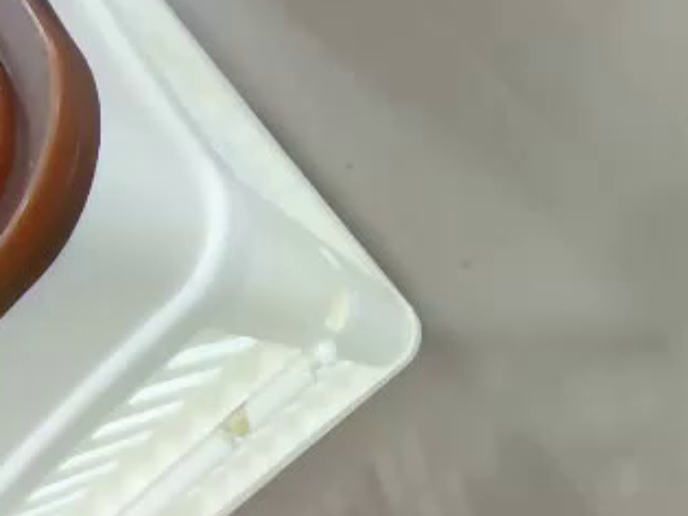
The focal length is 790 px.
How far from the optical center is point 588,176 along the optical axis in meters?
0.257

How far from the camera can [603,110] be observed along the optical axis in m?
0.261

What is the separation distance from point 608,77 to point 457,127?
5.7 cm

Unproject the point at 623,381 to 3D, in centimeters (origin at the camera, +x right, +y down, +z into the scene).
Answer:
(8.9, 3.9, 24.1)

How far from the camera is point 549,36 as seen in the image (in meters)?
0.270

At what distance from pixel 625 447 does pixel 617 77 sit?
128mm

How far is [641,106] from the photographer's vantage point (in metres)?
0.259

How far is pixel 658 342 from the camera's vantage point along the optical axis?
241 millimetres

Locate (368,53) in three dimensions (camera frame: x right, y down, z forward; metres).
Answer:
(0.008, -0.074, 0.281)

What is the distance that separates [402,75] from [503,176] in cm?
5.2

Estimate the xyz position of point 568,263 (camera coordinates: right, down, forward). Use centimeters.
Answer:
(7.3, 0.1, 25.2)

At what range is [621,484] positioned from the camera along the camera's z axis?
234 mm

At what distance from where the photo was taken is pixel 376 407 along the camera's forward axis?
253 millimetres

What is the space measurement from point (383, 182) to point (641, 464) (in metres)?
0.127

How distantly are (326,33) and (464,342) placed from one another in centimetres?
12.4

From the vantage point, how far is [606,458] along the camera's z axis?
0.776ft

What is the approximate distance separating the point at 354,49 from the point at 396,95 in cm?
2.5

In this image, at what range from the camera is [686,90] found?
0.257m
